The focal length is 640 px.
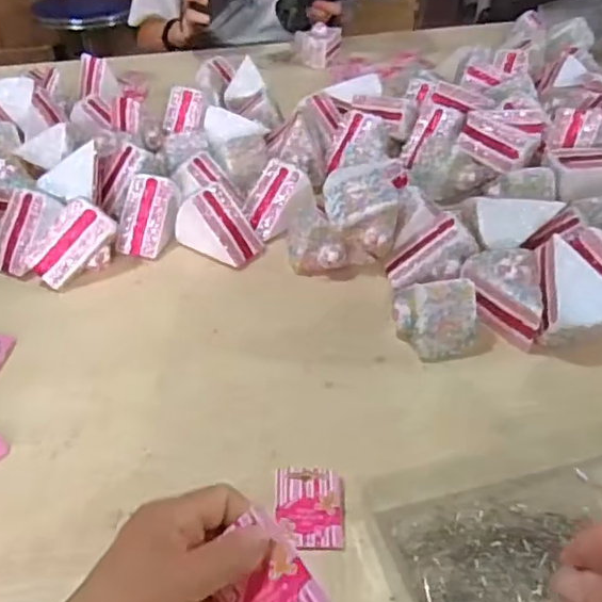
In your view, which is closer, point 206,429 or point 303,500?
point 303,500

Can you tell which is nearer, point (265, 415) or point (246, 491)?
point (246, 491)

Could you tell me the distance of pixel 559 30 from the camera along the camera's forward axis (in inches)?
42.96

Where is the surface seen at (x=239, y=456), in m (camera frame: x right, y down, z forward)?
(-0.047, 0.118, 0.484)

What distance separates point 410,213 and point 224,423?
11.56 inches

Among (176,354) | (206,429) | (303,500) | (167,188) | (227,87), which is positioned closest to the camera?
(303,500)

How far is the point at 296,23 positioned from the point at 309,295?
672 mm

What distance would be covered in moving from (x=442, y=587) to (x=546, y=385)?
21.6 cm

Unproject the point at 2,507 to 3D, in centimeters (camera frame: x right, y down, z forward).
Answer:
(-20.6, 14.3, 43.6)

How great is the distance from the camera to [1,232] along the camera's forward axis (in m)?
0.64

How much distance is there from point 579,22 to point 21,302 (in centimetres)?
103.6

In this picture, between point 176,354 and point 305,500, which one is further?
point 176,354

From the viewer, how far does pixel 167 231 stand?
672 millimetres

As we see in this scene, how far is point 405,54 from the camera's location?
1133mm

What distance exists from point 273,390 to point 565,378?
0.826 ft

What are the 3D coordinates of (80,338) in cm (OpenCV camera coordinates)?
(-20.2, 3.4, 57.7)

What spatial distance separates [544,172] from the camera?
71.1cm

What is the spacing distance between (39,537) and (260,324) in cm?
26.0

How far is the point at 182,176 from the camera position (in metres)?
0.70

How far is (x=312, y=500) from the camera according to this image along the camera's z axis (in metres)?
0.45

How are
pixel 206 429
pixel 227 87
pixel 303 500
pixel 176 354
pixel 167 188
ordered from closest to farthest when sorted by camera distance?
pixel 303 500, pixel 206 429, pixel 176 354, pixel 167 188, pixel 227 87

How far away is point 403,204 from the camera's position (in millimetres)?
654

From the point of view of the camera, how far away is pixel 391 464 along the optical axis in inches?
18.81
